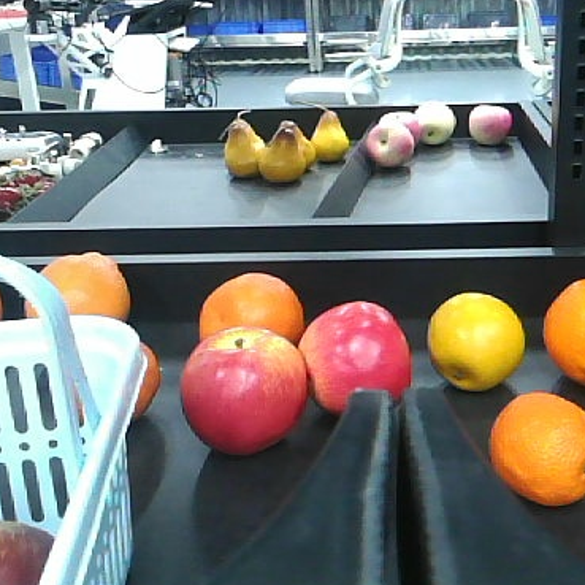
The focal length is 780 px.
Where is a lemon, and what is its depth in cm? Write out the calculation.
Location: (476, 332)
Edges: (476, 292), (476, 390)
Span in pixels = 390 − 292 = 98 px
Actual span ≈ 8.4 cm
Depth = focal length × actual span ÷ span in pixels = 780 × 8.4 ÷ 98 = 66.9 cm
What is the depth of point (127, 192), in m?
1.296
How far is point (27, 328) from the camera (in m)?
0.482
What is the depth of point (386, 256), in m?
0.816
